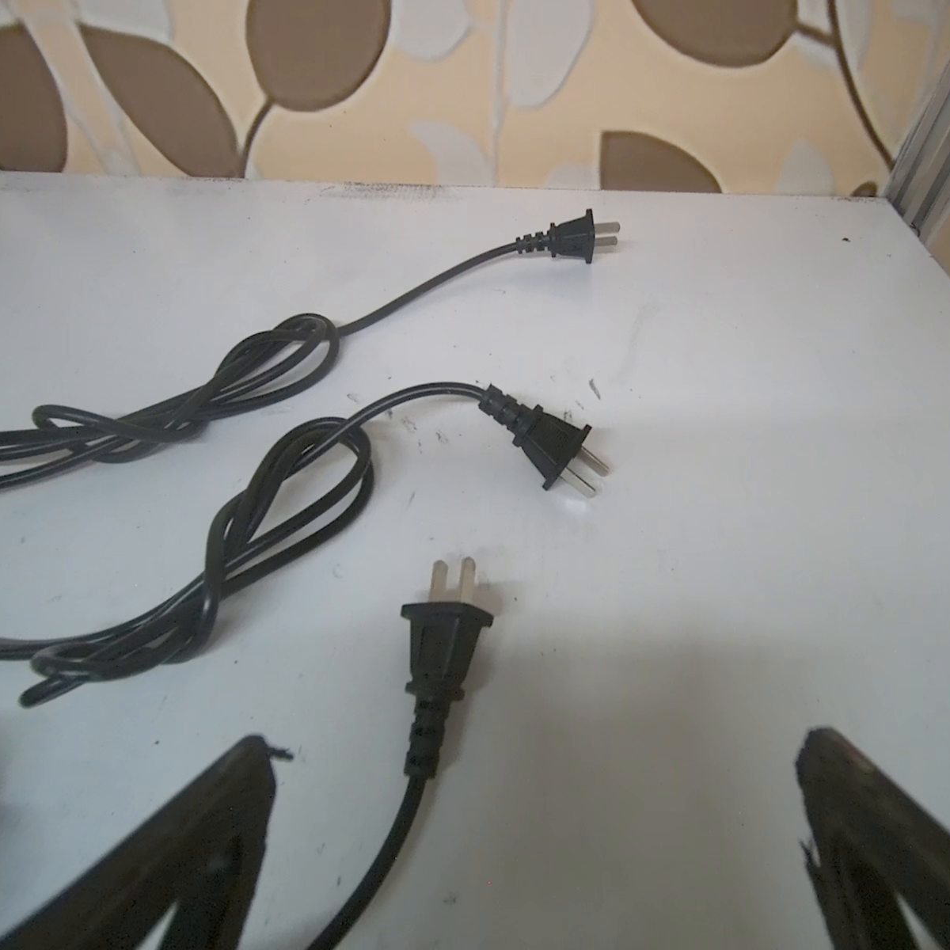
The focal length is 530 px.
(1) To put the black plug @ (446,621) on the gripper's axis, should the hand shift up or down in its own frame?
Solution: down
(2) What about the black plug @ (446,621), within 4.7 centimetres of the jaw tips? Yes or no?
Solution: no
